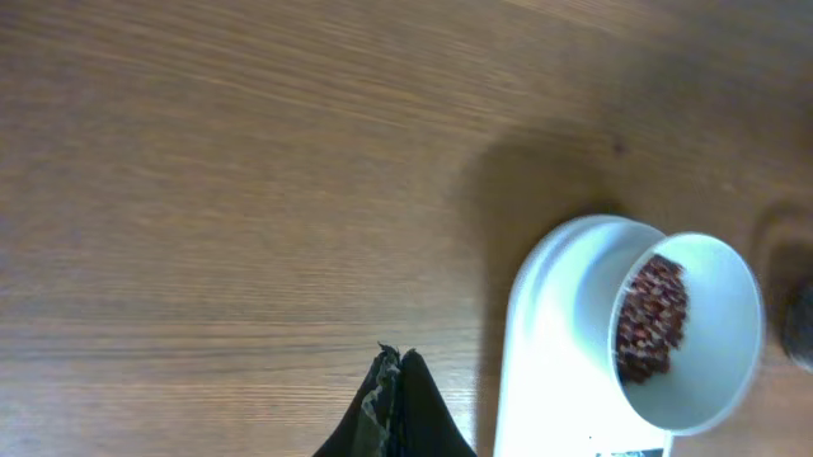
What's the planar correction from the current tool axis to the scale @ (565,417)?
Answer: right 114 mm, down 178 mm
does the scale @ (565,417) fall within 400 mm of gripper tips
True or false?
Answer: true
